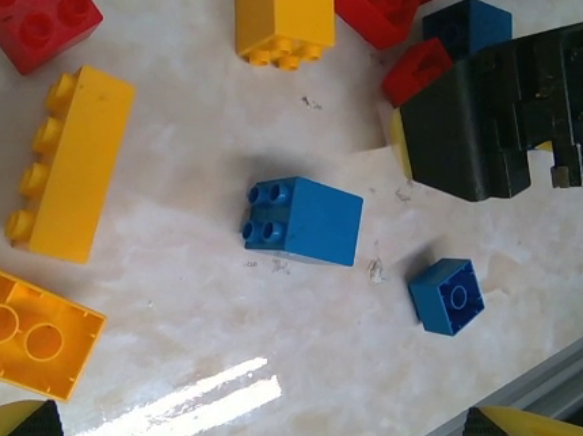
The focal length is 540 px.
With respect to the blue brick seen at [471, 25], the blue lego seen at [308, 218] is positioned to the left in the frame.
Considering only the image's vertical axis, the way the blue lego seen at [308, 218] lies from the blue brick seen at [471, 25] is down.
